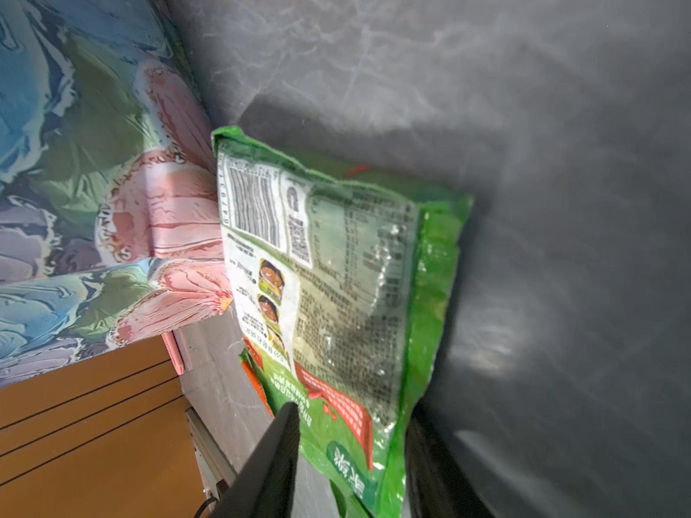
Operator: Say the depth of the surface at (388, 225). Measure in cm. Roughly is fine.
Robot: Somewhere near 7 centimetres.
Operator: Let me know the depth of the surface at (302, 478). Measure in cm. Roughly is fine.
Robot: About 19 centimetres.
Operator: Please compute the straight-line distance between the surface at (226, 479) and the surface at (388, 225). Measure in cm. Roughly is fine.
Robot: Just about 47 centimetres.
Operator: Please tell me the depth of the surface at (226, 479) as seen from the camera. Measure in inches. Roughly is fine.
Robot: Looks like 16 inches.
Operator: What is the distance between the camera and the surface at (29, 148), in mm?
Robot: 99 millimetres or so.
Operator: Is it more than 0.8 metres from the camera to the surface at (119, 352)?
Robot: no
